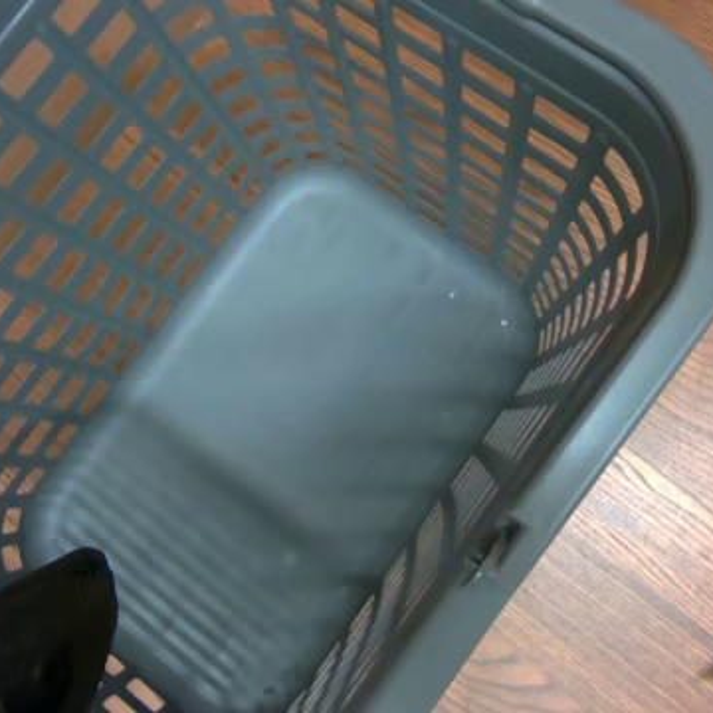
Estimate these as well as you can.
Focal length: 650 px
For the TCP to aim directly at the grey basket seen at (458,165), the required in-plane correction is ten millimetres to the right and thirteen millimetres up.
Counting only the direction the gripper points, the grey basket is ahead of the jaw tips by two hundred ninety millimetres.
